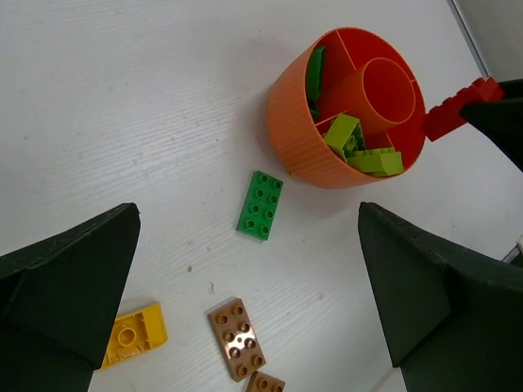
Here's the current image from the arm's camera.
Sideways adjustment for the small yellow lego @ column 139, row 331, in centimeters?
Maybe 9 cm left.
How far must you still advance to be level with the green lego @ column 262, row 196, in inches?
5 in forward.
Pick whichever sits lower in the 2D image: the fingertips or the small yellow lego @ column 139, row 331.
In the 2D image, the small yellow lego @ column 139, row 331 appears lower than the fingertips.
